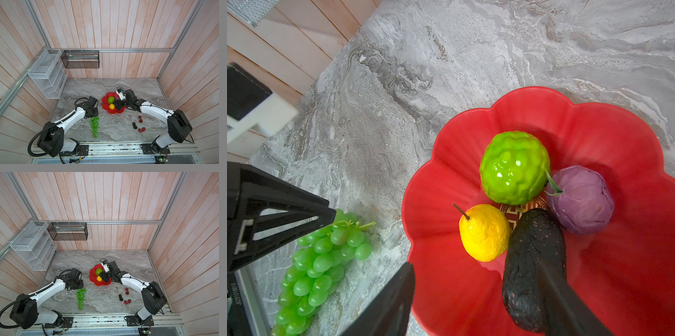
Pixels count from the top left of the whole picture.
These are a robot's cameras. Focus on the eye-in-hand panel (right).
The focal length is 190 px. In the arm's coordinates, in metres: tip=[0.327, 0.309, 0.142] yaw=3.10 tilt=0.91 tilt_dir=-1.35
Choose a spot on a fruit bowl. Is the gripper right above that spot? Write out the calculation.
Fruit bowl: at (624, 131)
Where the gripper would land: (501, 262)
Offset right in the image ≈ 0.120 m
Offset up in the image ≈ 0.101 m
Image right, in the arm's axes = (cos(yaw), sin(yaw)) = (cos(3.10), sin(3.10)) = (-0.999, 0.042)
Image up, in the arm's axes = (-sin(yaw), cos(yaw)) = (-0.042, -0.999)
Move = offset right · image right + offset up · image up = 0.120 · (-0.999, 0.042) + 0.101 · (-0.042, -0.999) = (-0.124, -0.096) m
Goal = tip + move = (0.327, 0.309) + (-0.124, -0.096) = (0.203, 0.213) m
Distance to move = √((-0.124)² + (-0.096)²) = 0.157 m
Lined up (within 0.02 m)? 0.157 ≥ 0.02, so no
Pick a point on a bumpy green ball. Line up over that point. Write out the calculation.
Bumpy green ball: at (514, 167)
Where the gripper would land: (501, 262)
Offset right in the image ≈ 0.022 m
Offset up in the image ≈ 0.071 m
Image right, in the arm's axes = (cos(yaw), sin(yaw)) = (cos(3.10), sin(3.10)) = (-0.999, 0.042)
Image up, in the arm's axes = (-sin(yaw), cos(yaw)) = (-0.042, -0.999)
Move = offset right · image right + offset up · image up = 0.022 · (-0.999, 0.042) + 0.071 · (-0.042, -0.999) = (-0.025, -0.070) m
Goal = tip + move = (0.327, 0.309) + (-0.025, -0.070) = (0.302, 0.239) m
Distance to move = √((-0.025)² + (-0.070)²) = 0.074 m
Lined up already (within 0.02 m)? 0.074 ≥ 0.02, so no
